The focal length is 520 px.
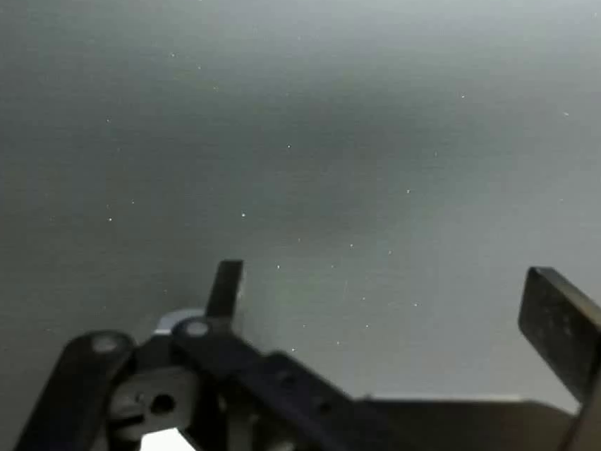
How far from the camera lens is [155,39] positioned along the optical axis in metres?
0.406

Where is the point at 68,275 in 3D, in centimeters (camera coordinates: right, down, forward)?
(-22.4, 4.8, 49.5)

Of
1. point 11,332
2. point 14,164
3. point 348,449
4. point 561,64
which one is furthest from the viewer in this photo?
point 11,332

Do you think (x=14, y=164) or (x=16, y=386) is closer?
(x=14, y=164)

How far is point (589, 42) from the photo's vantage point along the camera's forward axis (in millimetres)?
402

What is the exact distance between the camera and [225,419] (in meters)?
0.100

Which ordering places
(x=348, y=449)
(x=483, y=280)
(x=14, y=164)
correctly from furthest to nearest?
(x=483, y=280) > (x=14, y=164) > (x=348, y=449)

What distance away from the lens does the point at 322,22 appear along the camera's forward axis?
0.398 metres

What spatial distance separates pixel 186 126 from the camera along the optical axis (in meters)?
0.433

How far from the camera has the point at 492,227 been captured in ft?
1.538

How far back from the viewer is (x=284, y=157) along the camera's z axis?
443mm

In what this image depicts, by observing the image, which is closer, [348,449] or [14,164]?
[348,449]

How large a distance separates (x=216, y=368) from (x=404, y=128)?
362 mm

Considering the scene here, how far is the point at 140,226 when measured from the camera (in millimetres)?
472

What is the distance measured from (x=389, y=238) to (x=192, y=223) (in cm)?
17.9

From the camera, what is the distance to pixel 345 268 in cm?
48.7

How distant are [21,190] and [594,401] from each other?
18.93 inches

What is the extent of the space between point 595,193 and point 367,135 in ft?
0.675

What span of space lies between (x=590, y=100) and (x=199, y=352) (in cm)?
42.3

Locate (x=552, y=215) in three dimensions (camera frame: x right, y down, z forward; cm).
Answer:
(22.3, -0.9, 46.3)

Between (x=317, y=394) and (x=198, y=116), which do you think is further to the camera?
(x=198, y=116)

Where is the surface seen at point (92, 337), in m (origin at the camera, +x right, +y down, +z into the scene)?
(-0.043, 0.023, 0.106)

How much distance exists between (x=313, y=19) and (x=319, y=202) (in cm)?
15.2
